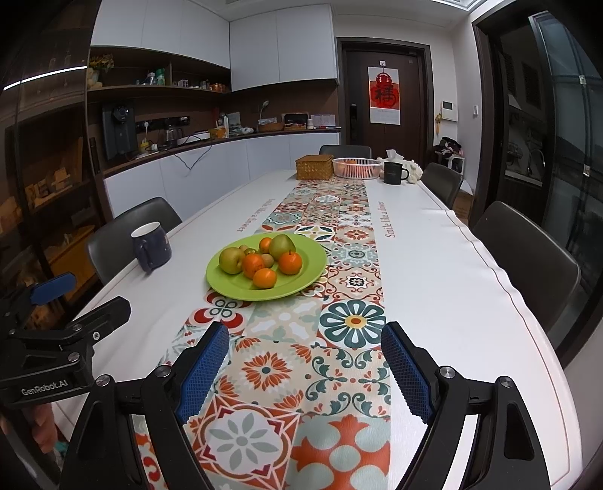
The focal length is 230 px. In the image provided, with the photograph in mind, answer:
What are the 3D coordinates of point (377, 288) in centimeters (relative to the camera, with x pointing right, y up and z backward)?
(11.7, -4.6, -36.4)

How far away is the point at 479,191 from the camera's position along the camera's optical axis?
1.516m

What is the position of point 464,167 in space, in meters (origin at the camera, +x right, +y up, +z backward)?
(1.538, 0.891, -1.721)

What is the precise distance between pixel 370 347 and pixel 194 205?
147.5 centimetres

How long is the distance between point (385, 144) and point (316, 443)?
8.604 ft

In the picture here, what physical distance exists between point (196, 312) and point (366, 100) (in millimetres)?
2548

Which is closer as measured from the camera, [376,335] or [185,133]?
[376,335]

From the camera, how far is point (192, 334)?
293mm

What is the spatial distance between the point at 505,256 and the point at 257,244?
0.573m

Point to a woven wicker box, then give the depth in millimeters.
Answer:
(315, 167), 1018 millimeters

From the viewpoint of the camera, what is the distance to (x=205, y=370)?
8.5 cm

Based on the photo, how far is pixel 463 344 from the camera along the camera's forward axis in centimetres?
24.6

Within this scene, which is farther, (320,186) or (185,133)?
(185,133)

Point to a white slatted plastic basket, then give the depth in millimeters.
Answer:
(356, 167), 997 millimeters

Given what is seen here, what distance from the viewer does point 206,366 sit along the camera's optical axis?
86 mm

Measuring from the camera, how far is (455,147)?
170.0cm

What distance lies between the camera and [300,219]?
2.051ft

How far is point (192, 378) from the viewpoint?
72mm

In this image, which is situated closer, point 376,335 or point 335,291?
point 376,335
